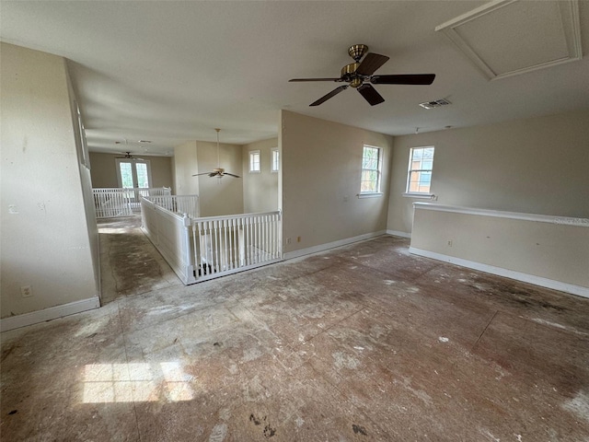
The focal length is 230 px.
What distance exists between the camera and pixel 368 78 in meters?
2.05

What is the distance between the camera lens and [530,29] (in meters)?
1.85

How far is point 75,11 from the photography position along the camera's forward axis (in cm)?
168

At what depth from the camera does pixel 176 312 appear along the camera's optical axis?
2658 millimetres

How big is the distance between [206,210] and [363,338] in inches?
269

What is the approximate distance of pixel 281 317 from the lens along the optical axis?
2.59 meters

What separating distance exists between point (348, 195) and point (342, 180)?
1.38 feet

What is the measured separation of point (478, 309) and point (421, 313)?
0.74 m

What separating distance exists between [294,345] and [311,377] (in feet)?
1.22

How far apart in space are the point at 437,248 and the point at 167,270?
5005 millimetres

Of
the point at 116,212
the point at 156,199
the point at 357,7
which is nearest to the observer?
the point at 357,7

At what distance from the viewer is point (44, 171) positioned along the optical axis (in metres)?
2.35

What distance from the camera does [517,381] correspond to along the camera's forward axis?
179cm

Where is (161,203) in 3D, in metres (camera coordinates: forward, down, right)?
(7.13, -0.55, -4.08)

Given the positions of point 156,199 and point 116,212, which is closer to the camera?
point 156,199

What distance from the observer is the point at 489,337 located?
230 centimetres

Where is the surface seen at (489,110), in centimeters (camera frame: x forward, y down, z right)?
(386, -183, 324)

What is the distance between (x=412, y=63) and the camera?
7.82 feet

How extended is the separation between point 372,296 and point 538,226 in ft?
9.17

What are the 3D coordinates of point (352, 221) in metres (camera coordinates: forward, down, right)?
(5.71, 0.01, 1.44)

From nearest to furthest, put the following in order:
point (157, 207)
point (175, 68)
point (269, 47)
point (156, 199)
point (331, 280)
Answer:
point (269, 47), point (175, 68), point (331, 280), point (157, 207), point (156, 199)

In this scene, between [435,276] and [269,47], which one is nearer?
[269,47]

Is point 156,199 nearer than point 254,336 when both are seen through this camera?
No
